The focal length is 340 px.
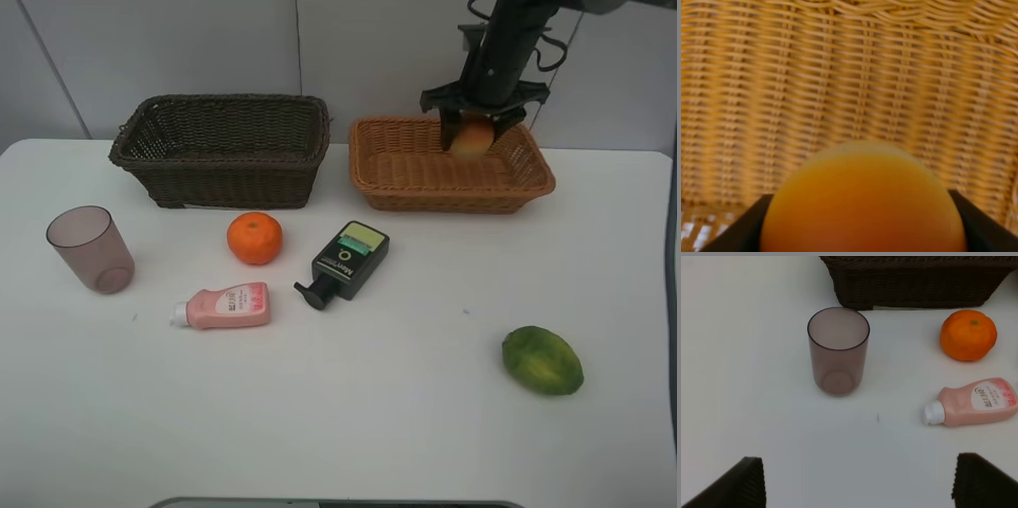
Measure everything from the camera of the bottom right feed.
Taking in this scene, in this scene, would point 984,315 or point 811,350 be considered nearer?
point 811,350

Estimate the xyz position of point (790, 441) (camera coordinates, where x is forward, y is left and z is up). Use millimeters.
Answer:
(405, 70, -71)

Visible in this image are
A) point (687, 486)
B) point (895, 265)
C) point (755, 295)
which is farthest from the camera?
point (755, 295)

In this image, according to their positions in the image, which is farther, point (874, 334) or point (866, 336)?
point (874, 334)

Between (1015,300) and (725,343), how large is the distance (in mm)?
468

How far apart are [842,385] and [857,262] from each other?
164 mm

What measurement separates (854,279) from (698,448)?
30.1cm

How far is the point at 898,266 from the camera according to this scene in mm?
449

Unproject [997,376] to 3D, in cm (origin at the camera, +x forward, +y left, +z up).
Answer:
(47.1, -20.5, 0.7)

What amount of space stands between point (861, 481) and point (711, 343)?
0.296 metres

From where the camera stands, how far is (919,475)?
383mm

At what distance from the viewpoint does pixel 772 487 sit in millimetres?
371

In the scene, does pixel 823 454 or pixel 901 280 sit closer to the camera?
pixel 823 454

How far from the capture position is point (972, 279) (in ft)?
1.618

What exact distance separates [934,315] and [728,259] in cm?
37.6

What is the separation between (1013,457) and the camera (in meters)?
0.397

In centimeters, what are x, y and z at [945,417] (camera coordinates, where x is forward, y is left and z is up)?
(40.1, -11.3, -4.2)

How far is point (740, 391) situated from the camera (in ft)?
1.459

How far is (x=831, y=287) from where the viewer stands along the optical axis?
0.569 m

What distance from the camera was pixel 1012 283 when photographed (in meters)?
0.589

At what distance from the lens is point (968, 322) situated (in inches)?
18.09

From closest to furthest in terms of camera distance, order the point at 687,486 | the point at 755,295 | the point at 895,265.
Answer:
the point at 687,486 → the point at 895,265 → the point at 755,295

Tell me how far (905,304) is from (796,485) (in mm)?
321
